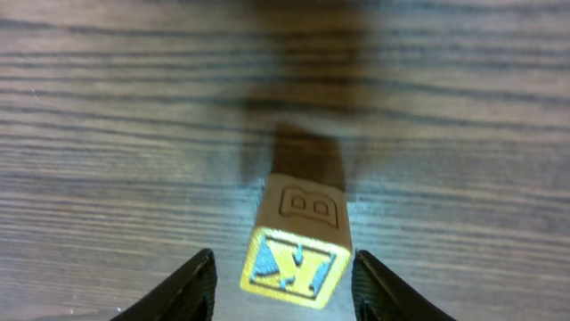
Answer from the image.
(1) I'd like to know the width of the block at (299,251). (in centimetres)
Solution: 3.0 centimetres
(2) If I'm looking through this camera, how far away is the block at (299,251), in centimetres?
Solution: 8.6 centimetres
